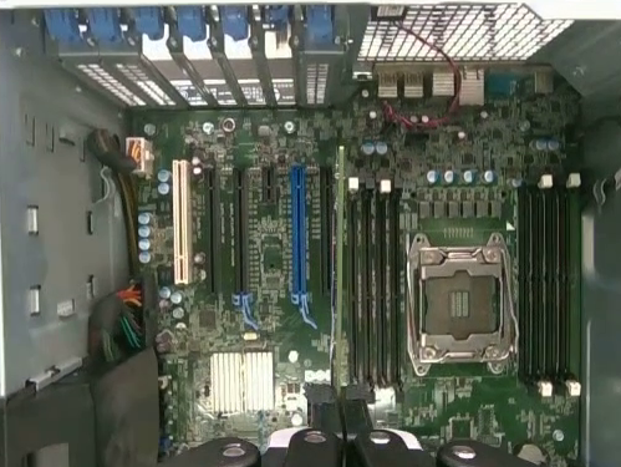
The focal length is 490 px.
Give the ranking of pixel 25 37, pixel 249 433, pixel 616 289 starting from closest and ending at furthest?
pixel 25 37 → pixel 616 289 → pixel 249 433

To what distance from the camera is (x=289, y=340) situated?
354 millimetres

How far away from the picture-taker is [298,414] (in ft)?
1.158

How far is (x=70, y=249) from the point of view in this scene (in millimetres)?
271

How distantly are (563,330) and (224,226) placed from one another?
0.847ft

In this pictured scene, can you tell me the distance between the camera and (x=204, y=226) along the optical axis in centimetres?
35.4

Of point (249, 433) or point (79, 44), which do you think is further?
point (249, 433)

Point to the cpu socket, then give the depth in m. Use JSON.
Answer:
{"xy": [458, 305], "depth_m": 0.352}

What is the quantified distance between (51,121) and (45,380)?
5.10 inches

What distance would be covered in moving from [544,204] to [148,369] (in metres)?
0.297

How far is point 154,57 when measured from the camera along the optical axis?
0.255m

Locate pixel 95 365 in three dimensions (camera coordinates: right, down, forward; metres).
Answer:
(-0.121, 0.074, 0.273)

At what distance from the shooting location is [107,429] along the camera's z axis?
25.3cm

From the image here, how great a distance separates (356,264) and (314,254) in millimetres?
31

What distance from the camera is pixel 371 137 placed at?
356 mm

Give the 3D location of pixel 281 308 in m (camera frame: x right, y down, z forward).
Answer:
(-0.021, 0.054, 0.354)

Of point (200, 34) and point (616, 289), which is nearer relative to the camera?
point (200, 34)

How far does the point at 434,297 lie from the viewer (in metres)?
0.352
